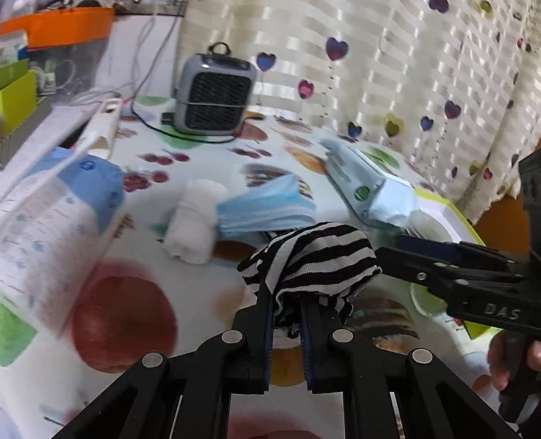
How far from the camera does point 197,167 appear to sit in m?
0.325

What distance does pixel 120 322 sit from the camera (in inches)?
6.04

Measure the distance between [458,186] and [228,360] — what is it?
1116 millimetres

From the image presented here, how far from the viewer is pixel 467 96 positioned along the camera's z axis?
60.2 cm

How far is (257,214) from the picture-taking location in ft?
0.703

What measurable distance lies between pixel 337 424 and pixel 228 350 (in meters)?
0.138

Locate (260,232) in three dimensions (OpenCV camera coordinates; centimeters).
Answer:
(-1.0, 1.3, 26.6)

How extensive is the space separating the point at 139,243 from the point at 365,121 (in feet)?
2.180

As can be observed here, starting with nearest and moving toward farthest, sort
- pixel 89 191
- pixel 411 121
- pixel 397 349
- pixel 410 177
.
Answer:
pixel 89 191
pixel 397 349
pixel 410 177
pixel 411 121

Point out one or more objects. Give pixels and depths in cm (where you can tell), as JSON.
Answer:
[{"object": "black-and-white striped sock", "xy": [313, 261], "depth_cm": 10.4}, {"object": "rolled white towel", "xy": [196, 224], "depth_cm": 21.6}, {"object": "blue-and-white tissue pack", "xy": [49, 228]}]

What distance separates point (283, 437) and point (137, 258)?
179 millimetres

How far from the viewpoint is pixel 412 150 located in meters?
0.687

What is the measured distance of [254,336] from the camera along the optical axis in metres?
0.081

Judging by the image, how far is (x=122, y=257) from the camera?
19.4 centimetres

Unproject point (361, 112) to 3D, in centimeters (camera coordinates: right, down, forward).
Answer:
(24.7, -29.6, 63.8)

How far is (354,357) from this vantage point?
0.214 ft

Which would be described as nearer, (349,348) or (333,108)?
(349,348)

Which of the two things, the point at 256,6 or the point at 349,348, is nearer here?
the point at 349,348
